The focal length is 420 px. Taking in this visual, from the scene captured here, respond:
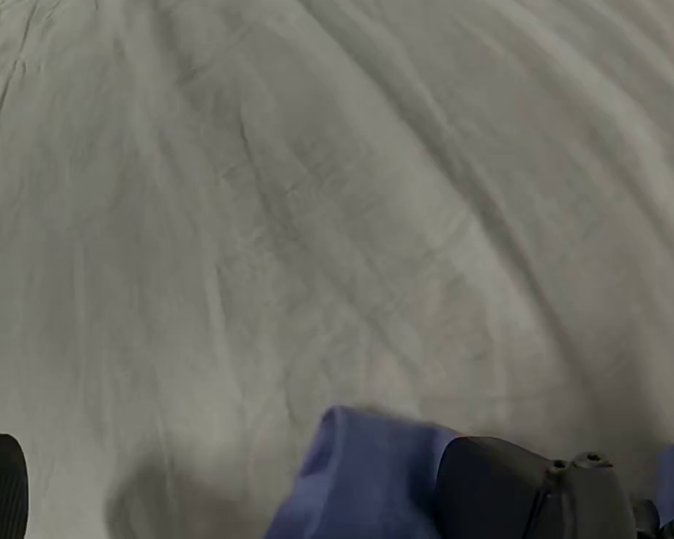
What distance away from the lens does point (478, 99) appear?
20.0cm

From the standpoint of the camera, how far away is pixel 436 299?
0.15 m

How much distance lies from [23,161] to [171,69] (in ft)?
0.33

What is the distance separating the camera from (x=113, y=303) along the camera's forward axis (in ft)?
0.45

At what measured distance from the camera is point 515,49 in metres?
0.23

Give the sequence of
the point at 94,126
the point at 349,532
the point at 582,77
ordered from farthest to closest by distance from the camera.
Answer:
1. the point at 582,77
2. the point at 94,126
3. the point at 349,532

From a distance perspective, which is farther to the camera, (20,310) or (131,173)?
(131,173)

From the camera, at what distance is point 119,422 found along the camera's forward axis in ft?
0.39

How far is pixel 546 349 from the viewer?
13.8 cm

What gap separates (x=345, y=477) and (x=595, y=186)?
0.547ft

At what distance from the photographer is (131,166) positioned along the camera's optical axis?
6.74 inches

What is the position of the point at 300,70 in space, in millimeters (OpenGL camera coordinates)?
(-16, 106, -207)

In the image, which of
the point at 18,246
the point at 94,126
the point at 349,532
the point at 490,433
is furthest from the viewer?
the point at 94,126

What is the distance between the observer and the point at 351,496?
109 millimetres

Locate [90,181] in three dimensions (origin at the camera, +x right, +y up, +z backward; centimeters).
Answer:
(-11.3, 4.1, -16.6)

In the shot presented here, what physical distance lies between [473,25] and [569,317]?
7.79 inches

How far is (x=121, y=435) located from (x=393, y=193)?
13.5cm

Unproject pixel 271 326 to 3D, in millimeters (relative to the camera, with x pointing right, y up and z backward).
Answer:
(-22, -19, -138)

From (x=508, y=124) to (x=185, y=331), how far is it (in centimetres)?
17.5

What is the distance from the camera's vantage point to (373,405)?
0.13 m

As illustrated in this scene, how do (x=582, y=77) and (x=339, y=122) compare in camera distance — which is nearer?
(x=339, y=122)

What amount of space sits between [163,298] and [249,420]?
0.179 ft
